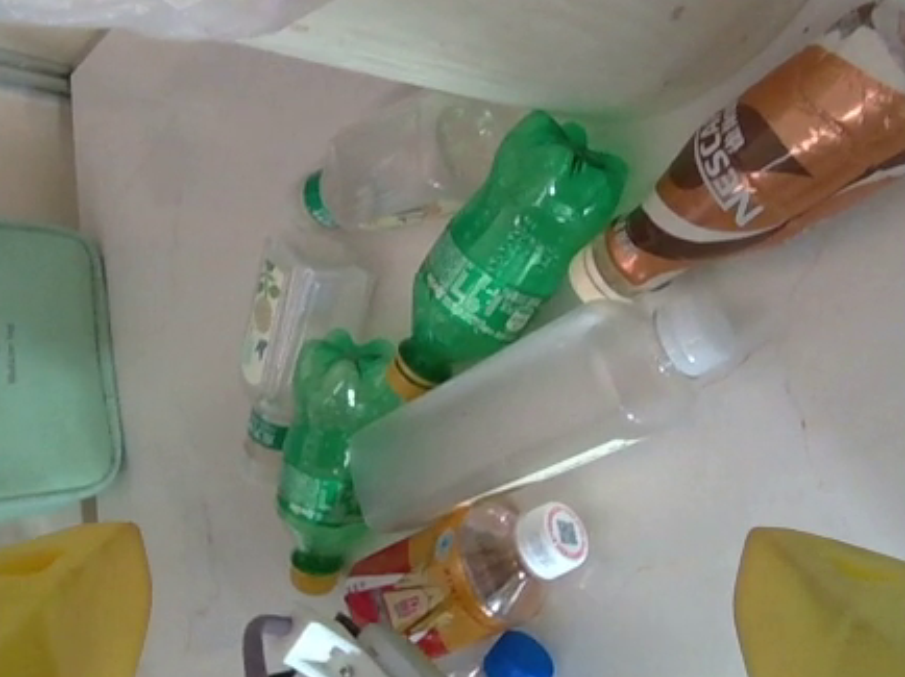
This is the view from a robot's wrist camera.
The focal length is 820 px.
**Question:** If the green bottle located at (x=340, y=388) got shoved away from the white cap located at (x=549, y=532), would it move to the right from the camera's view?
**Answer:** no

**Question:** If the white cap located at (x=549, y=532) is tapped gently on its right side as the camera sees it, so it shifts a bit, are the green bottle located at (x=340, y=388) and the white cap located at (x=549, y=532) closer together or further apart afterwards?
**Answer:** closer together

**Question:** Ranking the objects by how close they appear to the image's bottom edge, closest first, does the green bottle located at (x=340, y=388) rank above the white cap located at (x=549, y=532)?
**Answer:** no

